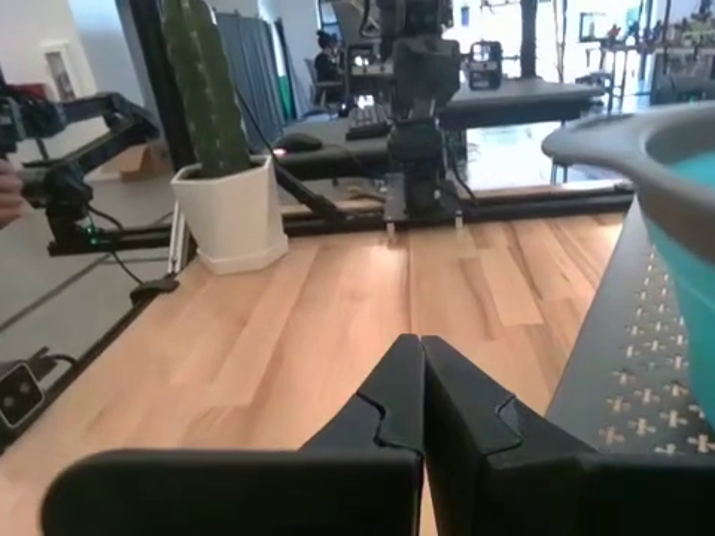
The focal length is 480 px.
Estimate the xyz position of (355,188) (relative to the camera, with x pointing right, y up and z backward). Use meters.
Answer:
(-0.004, 0.170, -1.035)

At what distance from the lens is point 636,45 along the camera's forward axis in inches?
181.92

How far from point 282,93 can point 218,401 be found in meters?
5.751

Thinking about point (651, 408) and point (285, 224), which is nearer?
point (651, 408)

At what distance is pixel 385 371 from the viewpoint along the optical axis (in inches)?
3.29

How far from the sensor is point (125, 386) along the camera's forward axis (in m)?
0.467

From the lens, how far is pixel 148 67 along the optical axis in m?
0.699

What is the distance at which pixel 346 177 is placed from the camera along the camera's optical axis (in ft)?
3.622

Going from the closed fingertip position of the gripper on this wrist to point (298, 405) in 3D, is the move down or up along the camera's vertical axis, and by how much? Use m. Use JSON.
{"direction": "down", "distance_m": 0.097}

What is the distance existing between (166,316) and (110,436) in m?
0.208

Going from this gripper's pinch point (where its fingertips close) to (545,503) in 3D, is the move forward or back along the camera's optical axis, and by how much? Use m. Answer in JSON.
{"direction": "back", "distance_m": 0.067}

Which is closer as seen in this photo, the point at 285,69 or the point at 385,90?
the point at 385,90

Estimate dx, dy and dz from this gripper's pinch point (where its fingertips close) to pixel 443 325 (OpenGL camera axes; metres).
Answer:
(0.073, -0.040, -0.388)

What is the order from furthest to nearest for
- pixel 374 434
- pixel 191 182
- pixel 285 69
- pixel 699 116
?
pixel 285 69, pixel 191 182, pixel 699 116, pixel 374 434

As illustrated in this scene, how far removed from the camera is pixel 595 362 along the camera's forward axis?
0.561 ft

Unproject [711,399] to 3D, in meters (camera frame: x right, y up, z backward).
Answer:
(0.089, -0.033, -0.116)

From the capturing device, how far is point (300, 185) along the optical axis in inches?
30.27

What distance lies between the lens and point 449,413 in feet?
0.240

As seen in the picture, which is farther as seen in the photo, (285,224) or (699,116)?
(285,224)

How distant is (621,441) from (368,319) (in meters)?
0.394

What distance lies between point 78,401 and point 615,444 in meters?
0.466

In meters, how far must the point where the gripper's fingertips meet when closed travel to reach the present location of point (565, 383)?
0.082

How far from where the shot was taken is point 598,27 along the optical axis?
474.9 centimetres

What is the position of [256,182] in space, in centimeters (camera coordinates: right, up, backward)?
(-13.3, 11.4, -64.9)

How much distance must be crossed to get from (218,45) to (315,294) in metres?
0.337

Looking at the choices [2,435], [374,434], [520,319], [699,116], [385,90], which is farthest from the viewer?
[385,90]

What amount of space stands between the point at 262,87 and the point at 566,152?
5930mm
